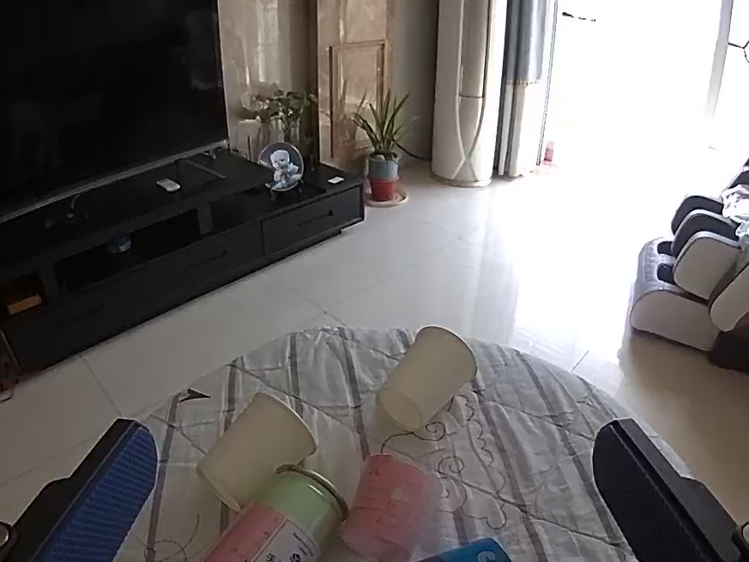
Question: Which of the pink cup at pixel x=389, y=504 or the TV at pixel x=23, y=93 has the larger y coordinate if y increases upward in the image?
Answer: the TV

Question: If a zoomed-in crop is centered on the pink-green can at pixel x=263, y=553 and I want it on the white paper cup at pixel x=426, y=376 instead, which way do I slide the crop, right or left?
Answer: right

Question: Which direction should the pink cup at pixel x=389, y=504 be nudged, right or left, to bring it sideways toward the pink-green can at pixel x=263, y=553 in the picture?
Answer: left

Question: From the camera's view, does putting your hand on the left side of the TV at pixel x=23, y=93 and pushing move the TV at pixel x=23, y=93 toward the white paper cup at pixel x=426, y=376?
Answer: yes

